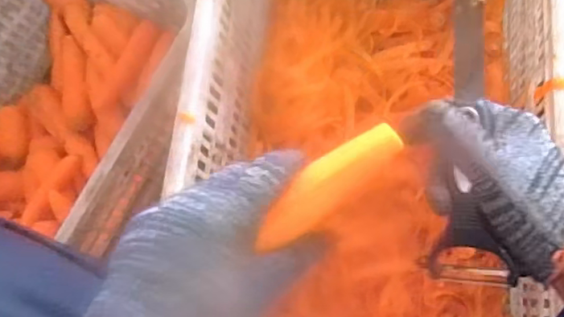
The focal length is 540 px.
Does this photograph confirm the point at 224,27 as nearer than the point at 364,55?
Yes

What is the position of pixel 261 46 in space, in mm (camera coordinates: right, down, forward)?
(-23, -165, 813)

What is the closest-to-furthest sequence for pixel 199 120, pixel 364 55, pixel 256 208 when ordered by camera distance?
pixel 256 208
pixel 199 120
pixel 364 55

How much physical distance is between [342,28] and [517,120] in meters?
0.548

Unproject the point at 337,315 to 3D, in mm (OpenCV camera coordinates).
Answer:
(78, 206, 726)

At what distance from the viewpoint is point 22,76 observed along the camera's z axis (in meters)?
0.984

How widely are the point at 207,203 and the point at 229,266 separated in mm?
38

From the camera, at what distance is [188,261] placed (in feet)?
1.020

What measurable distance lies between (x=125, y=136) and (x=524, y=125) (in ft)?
1.573

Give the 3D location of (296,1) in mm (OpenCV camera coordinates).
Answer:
(28, -248, 858)

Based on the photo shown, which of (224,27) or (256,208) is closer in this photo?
(256,208)

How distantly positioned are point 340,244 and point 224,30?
314mm

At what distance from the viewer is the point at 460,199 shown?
34.0 centimetres

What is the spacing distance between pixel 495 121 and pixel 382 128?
0.241 feet

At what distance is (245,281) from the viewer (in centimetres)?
33.0

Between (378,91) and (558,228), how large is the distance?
0.523 meters

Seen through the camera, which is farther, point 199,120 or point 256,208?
point 199,120

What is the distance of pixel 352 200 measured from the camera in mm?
742

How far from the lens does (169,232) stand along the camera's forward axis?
0.320 metres

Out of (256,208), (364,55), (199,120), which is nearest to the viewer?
(256,208)

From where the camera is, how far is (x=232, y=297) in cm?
32.4

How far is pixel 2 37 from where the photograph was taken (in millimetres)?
913

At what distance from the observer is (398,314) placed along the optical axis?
27.30 inches
